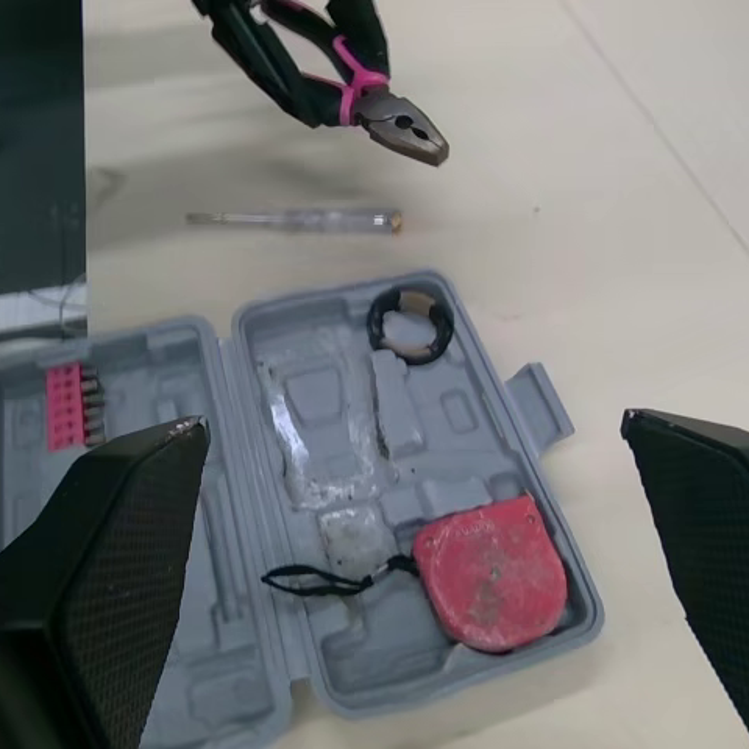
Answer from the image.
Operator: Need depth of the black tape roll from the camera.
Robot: The black tape roll has a depth from the camera of 32.5cm.
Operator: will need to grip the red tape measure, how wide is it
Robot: To fit around the red tape measure, the fingers should spread 6.0cm.
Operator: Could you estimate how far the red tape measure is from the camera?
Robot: The camera sees the red tape measure at a depth of 26.0cm.
